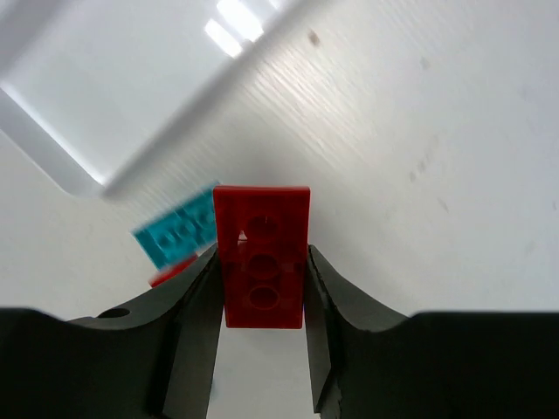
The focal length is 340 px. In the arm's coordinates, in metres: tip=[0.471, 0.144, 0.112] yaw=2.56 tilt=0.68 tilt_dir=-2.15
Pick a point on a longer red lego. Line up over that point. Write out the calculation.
Longer red lego: at (263, 222)
Where the gripper would land: (265, 252)
Gap right in the image ≈ -0.001 m
Gap up in the image ≈ 0.017 m
Image right, in the arm's axes = (cos(yaw), sin(yaw)) = (cos(2.56), sin(2.56)) = (-0.836, 0.549)
Image up, in the arm's axes = (-sin(yaw), cos(yaw)) = (-0.549, -0.836)
Move = gap right × image right + gap up × image up = -0.001 × (-0.836, 0.549) + 0.017 × (-0.549, -0.836) = (-0.008, -0.015) m
New position = tip + move = (0.471, 0.144) + (-0.008, -0.015) = (0.463, 0.129) m
Length of the move = √((-0.008)² + (-0.015)²) = 0.017 m
Lined up before moving (within 0.02 m)? 0.017 < 0.02, so yes
